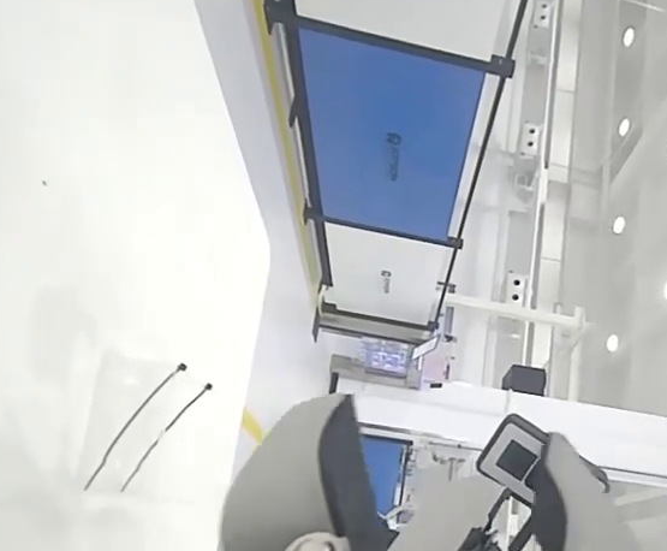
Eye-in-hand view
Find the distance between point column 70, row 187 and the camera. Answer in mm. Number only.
351
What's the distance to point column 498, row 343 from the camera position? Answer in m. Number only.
4.733
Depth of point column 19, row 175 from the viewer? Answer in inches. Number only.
12.2
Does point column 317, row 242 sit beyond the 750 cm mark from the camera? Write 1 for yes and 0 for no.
0
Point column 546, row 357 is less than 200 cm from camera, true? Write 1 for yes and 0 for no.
0
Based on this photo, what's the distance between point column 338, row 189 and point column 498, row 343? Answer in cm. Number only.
254.1
